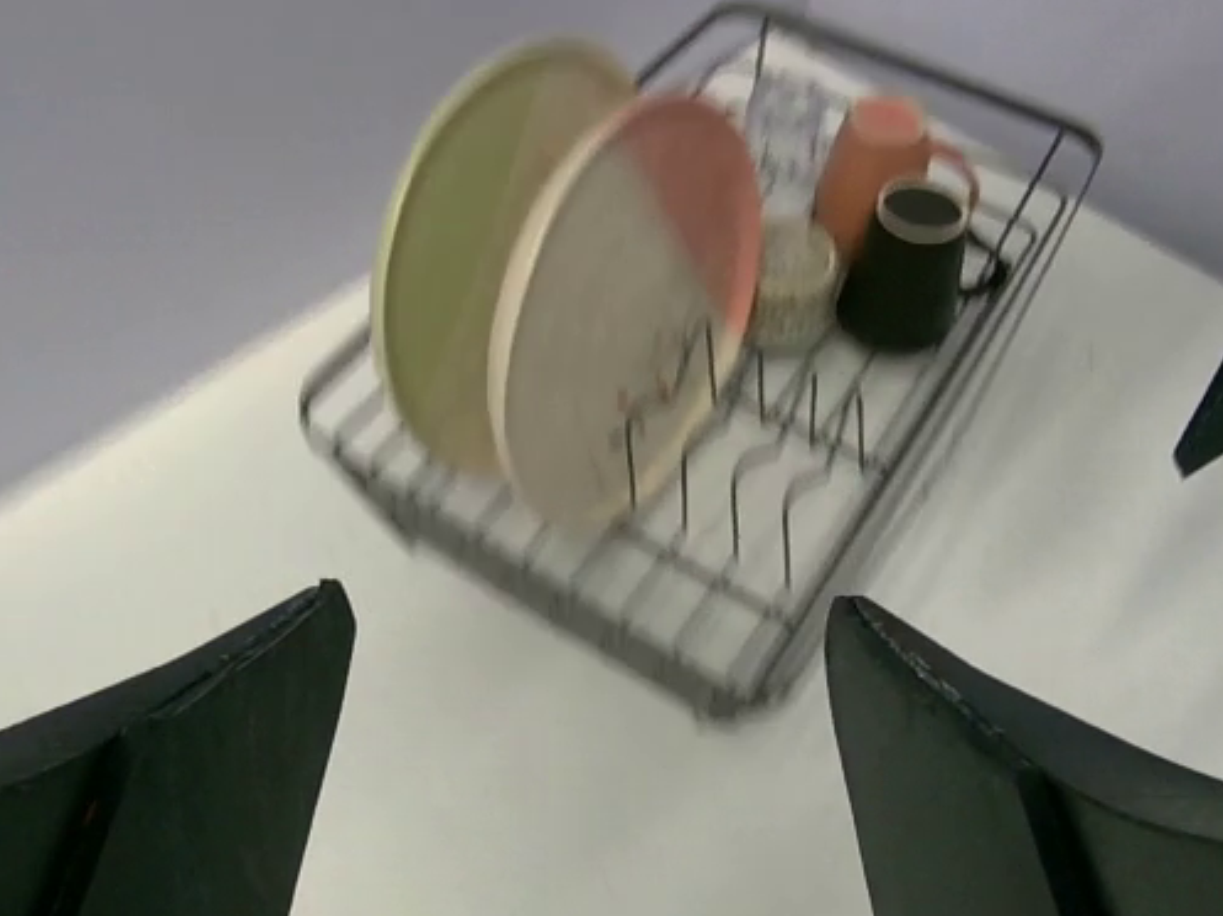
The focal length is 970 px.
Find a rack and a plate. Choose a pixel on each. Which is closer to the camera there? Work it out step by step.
Rack: pixel (820, 451), depth: about 55.3 cm
Plate: pixel (498, 134), depth: about 41.8 cm
Comparison: 41.8 < 55.3
Closer: plate
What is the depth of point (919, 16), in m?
0.73
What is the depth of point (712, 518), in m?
0.53
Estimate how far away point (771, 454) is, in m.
0.55
